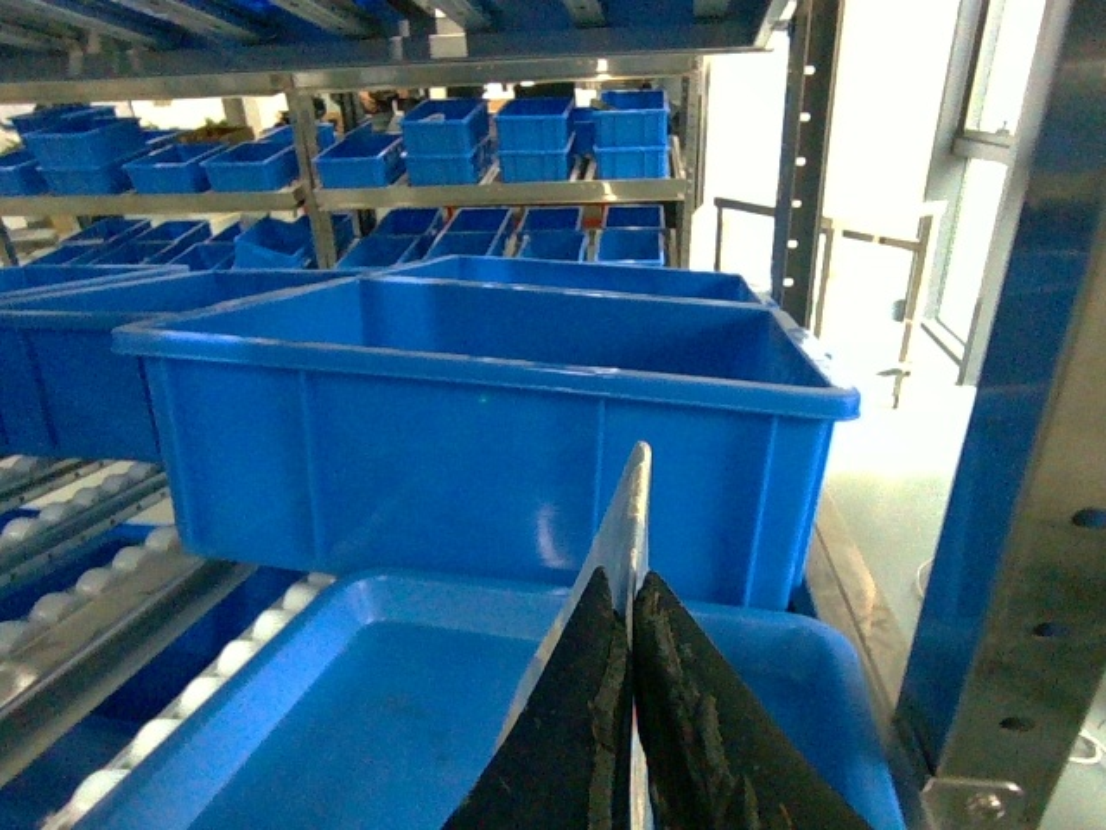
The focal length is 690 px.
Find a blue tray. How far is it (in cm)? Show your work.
Pixel: (427, 384)
Opposite edges: (155, 406), (825, 461)
Apparent size = √((825 − 155)² + (461 − 406)²) = 672 px
Actual size ≈ 43.5 cm
Distance = focal length × actual size / apparent size = 690 × 43.5 / 672 = 44.7 cm
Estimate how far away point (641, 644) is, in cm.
8.5
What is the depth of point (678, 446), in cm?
41.7
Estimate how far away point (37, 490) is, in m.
0.748
